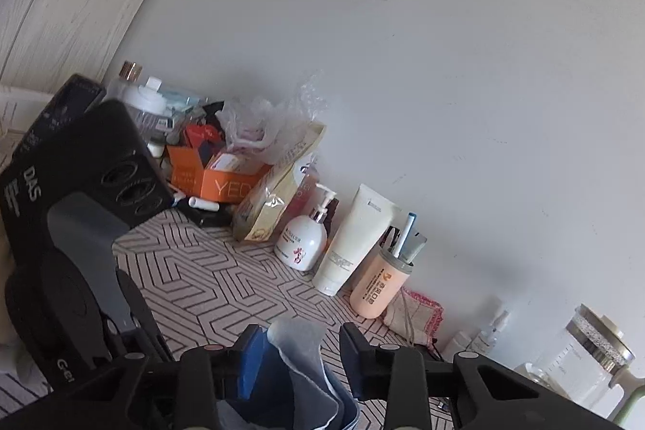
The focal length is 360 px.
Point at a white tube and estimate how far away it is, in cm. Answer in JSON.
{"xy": [372, 213], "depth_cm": 54.6}
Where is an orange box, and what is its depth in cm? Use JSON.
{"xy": [214, 185], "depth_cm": 59.5}
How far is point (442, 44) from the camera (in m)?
0.57
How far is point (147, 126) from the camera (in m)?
0.56
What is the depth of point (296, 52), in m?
0.71
